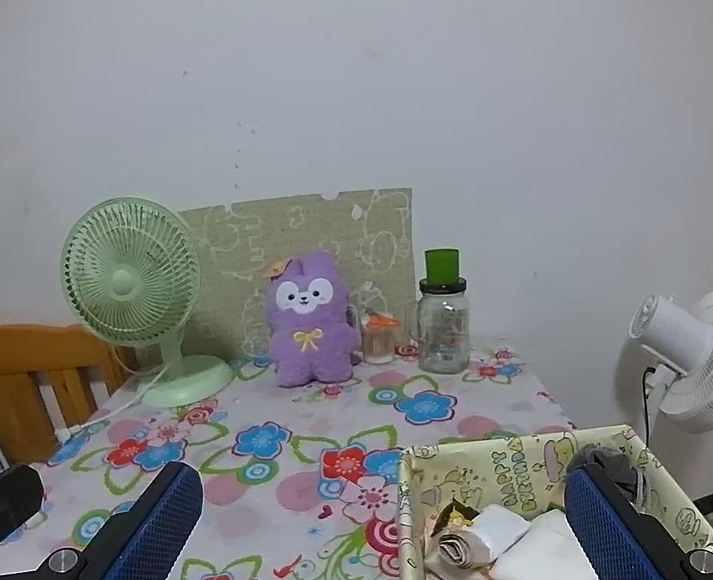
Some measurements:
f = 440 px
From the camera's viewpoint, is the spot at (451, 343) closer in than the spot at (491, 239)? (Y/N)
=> Y.
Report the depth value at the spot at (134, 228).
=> Approx. 53.4 cm.
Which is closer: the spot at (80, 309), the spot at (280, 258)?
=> The spot at (80, 309).
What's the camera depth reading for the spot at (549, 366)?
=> Approx. 81.6 cm.
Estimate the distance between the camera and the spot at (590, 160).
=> Approx. 72.3 cm.
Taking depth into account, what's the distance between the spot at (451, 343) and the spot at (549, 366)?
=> Approx. 30.7 cm.
